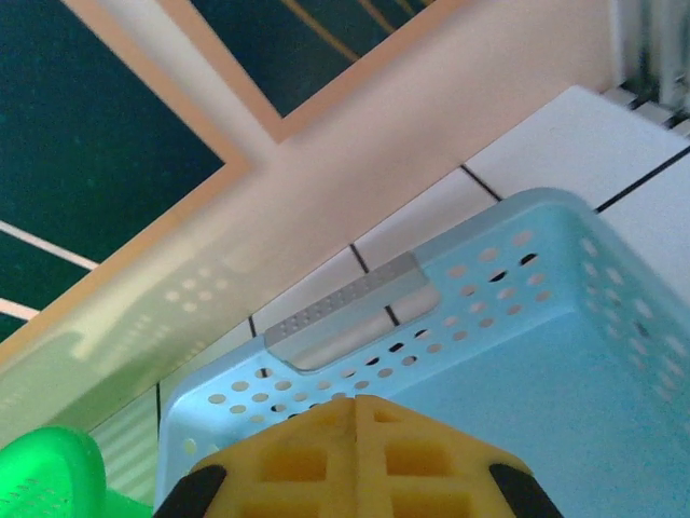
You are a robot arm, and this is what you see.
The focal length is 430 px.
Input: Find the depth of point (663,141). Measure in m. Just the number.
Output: 0.245
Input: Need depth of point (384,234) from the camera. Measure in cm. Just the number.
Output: 31.6
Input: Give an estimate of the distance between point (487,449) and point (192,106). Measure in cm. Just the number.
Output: 22.1
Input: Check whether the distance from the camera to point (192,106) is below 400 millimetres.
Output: yep
